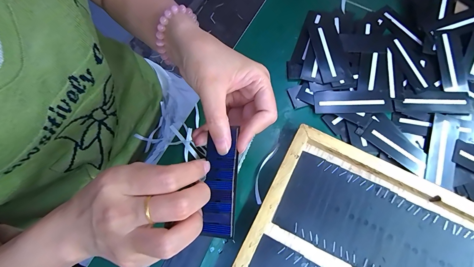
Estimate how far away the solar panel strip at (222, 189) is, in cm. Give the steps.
Endpoints: (231, 126), (224, 238)
Physical size ≈ 9.4 cm
Size in the image = √((231 − 224)² + (238 − 126)²) = 112 px
Focal length ≈ 250 px
Depth = focal length × physical size / size in the image = 250 × 9.4 / 112 = 21.0 cm
